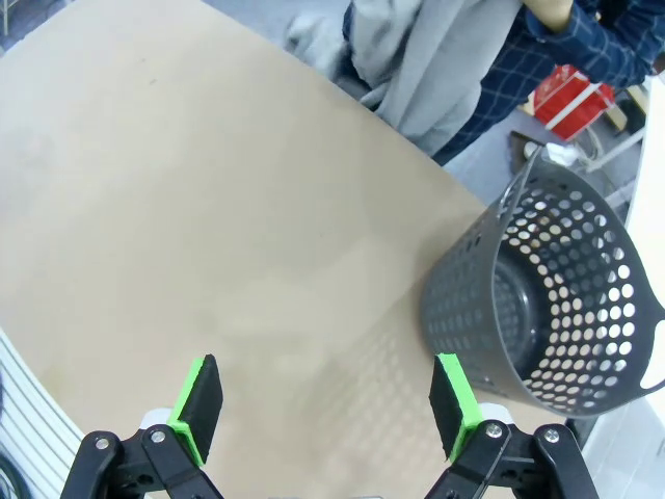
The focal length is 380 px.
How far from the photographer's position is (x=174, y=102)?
48.3cm

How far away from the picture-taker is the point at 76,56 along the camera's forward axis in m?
0.474

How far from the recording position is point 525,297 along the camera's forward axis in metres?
0.501

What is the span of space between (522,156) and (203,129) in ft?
5.982

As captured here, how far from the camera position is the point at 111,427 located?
0.361 meters

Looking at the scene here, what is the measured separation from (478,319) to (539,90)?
218.0cm

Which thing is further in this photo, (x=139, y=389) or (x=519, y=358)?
(x=519, y=358)

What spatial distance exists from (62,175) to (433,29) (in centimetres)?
52.5

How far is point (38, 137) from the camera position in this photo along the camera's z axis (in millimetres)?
428

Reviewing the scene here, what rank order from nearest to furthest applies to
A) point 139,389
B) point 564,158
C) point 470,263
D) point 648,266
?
1. point 470,263
2. point 139,389
3. point 648,266
4. point 564,158

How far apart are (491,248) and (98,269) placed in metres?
0.434

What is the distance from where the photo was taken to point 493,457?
0.078 m

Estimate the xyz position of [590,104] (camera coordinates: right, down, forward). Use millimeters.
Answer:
(1415, -855, 1598)

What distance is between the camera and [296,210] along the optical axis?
0.475 metres

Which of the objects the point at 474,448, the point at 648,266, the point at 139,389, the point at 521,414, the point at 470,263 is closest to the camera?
the point at 474,448

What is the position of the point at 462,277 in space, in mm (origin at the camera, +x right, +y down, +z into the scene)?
(122, 15, 338)

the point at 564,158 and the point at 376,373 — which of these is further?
the point at 564,158

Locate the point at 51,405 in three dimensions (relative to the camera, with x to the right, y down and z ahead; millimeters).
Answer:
(-346, 179, 348)

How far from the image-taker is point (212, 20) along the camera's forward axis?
53.9 cm

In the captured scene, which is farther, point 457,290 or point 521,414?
point 521,414

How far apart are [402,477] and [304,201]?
1.228 feet

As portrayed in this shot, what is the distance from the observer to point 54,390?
0.355 meters

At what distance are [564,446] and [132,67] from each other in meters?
0.662
